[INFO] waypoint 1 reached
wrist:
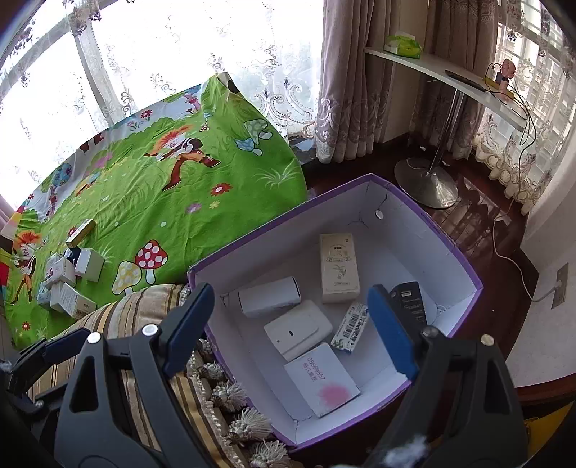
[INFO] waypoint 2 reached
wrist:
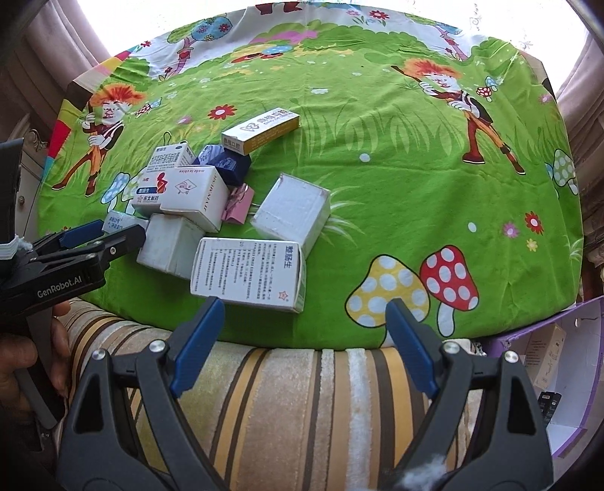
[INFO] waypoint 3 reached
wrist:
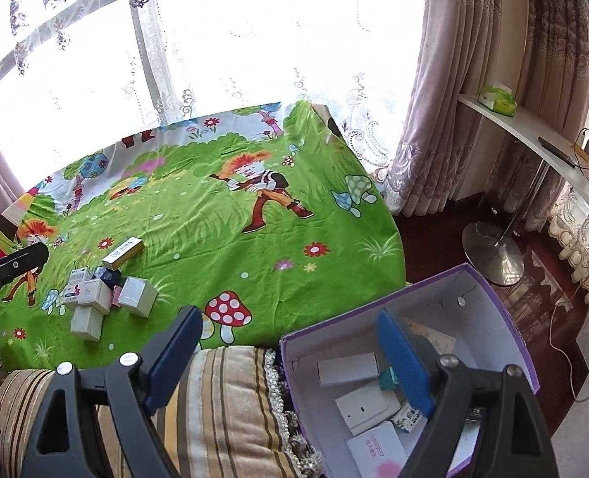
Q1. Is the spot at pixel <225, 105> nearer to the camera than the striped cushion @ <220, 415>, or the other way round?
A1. the striped cushion @ <220, 415>

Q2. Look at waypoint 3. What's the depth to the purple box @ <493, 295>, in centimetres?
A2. approximately 28.5 centimetres

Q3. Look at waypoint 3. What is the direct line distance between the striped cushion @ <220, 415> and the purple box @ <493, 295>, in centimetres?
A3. approximately 38.1 centimetres

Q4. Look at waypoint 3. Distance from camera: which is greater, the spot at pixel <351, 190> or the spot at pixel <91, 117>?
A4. the spot at pixel <91, 117>

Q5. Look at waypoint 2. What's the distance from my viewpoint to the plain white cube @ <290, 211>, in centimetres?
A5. approximately 15.5 centimetres

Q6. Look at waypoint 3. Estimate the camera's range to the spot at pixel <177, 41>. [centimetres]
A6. approximately 51.0 centimetres

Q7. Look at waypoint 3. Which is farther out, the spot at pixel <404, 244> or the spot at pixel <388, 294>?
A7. the spot at pixel <404, 244>

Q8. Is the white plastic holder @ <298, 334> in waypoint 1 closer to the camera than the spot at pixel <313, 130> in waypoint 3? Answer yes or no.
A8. yes

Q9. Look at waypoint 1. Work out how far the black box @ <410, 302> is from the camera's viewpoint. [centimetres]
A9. approximately 27.4 centimetres

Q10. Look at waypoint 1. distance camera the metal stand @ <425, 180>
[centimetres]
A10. approximately 112.6 centimetres

